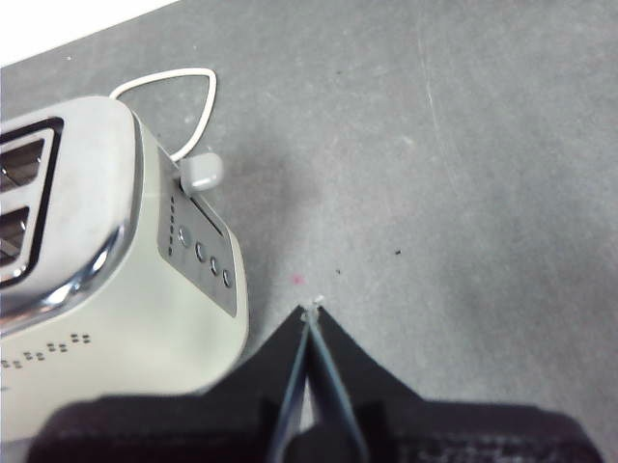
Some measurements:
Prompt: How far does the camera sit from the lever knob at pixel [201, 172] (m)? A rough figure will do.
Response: 0.28 m or so.

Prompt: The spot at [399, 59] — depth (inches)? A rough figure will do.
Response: That's 19 in.

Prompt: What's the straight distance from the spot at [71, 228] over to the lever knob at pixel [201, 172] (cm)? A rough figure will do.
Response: That's roughly 9 cm.

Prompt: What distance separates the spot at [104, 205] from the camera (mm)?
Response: Close to 219 mm.

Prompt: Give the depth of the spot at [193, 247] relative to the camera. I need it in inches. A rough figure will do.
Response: Around 11 in.

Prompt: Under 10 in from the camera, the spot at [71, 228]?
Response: Yep.

